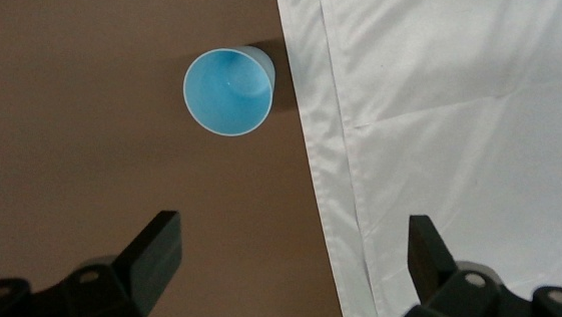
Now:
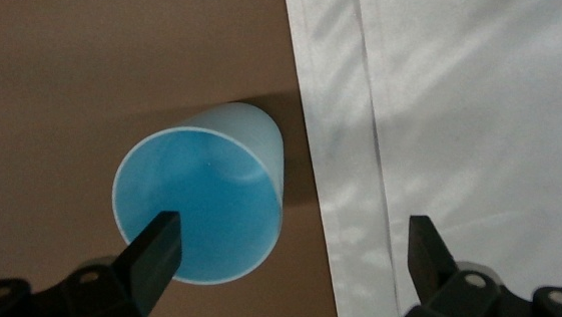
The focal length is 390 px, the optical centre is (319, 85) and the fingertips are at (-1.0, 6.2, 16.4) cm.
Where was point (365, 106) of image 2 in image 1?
[323, 46]
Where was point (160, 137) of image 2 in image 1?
[206, 60]
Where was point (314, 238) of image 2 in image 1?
[296, 131]
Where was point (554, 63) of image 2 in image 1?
[436, 17]
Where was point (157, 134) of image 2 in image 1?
[207, 53]
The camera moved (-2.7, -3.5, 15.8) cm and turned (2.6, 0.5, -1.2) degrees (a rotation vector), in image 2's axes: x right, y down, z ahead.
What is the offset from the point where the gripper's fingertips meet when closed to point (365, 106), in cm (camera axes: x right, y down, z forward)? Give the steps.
Same point in image 1: (323, 46)
Lens distortion: small
Corrected for the turn = (323, 46) rotated by (-2.6, -0.5, 1.2) degrees = (320, 64)
Shift in x = 320 − 365 = -45 px
Pixels from centre = 320 − 319 = 1 px
Depth = (focal length × move right − pixels from centre × move ahead) / shift = (390 × (-2.7) − 1 × 15.8) / (-45) = (-1053 − 15.8) / (-45) = -1068.8 / (-45) = 23.8 cm
Right of the camera = (x − centre x) × depth / focal length = (365 − 319) × 23.8 / 390 = 2.8 cm
Down from the camera = (y − centre y) × depth / focal length = (106 − 85) × 23.8 / 390 = 1.3 cm
From the fingertips = (right, down, depth) − fingertips = (2.8, 1.3, 23.8) − (-1.0, 6.2, 16.4) = (3.8, -4.9, 7.4) cm
Between the fingers? no
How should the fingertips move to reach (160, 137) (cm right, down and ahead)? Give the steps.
Same point in image 1: (206, 60)
Lens distortion: small
Corrected for the turn = (206, 60) rotated by (-2.6, -0.5, 1.2) degrees = (203, 75)
Shift in y = 75 − 137 = -62 px
Pixels from centre = 75 − 85 = -10 px
Depth = (focal length × move down − pixels from centre × move ahead) / shift = (390 × (-3.5) − (-10) × 15.8) / (-62) = (-1365 − (-158)) / (-62) = -1207 / (-62) = 19.5 cm
Right of the camera = (x − centre x) × depth / focal length = (160 − 319) × 19.5 / 390 = -8.0 cm
Down from the camera = (y − centre y) × depth / focal length = (137 − 85) × 19.5 / 390 = 2.6 cm
From the fingertips = (right, down, depth) − fingertips = (-8.0, 2.6, 19.5) − (-1.0, 6.2, 16.4) = (-7.0, -3.6, 3.1) cm
Between the fingers? no
